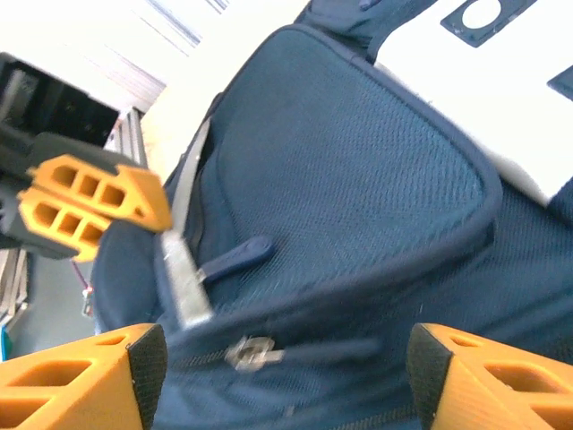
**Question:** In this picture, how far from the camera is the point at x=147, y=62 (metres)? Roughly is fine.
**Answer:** ~0.63 m

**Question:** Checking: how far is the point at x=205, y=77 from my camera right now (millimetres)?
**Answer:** ~519 mm

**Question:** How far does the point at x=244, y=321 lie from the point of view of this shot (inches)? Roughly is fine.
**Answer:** ~5 in

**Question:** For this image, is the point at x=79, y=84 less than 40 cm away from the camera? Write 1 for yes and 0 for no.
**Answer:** 0

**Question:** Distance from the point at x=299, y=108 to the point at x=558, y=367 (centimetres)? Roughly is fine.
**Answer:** ~15 cm

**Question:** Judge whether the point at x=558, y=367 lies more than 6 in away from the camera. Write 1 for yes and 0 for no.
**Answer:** 0

